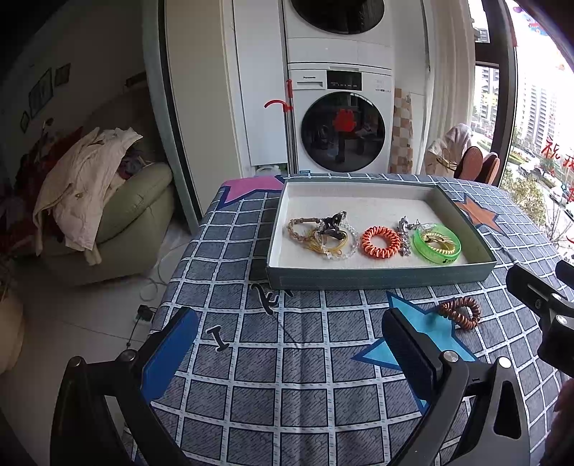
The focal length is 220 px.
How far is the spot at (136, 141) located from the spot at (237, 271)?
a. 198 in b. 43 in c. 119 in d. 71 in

b

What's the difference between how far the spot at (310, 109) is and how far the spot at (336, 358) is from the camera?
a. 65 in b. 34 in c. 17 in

b

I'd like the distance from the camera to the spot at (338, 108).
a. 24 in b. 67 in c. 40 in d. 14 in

c

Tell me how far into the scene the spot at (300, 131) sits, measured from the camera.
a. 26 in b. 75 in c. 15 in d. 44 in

d

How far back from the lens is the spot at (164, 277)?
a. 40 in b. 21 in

a

